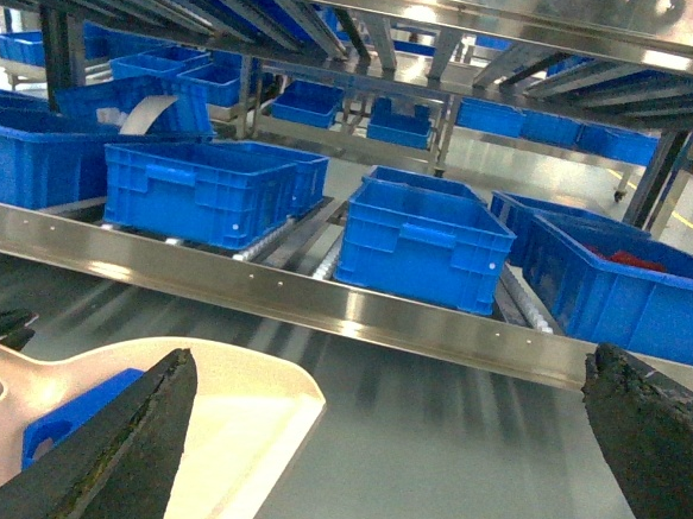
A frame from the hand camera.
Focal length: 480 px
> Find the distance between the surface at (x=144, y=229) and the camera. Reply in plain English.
Seen from the camera, the surface at (x=144, y=229) lies at a depth of 103.7 centimeters.
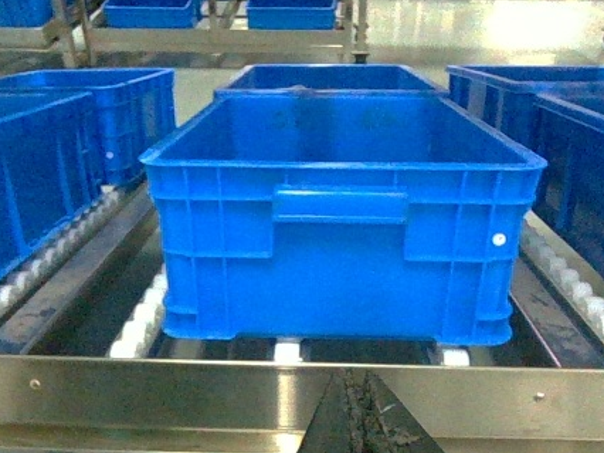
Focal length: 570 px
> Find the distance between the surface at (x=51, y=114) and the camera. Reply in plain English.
Seen from the camera, the surface at (x=51, y=114) lies at a depth of 75.2 centimeters.
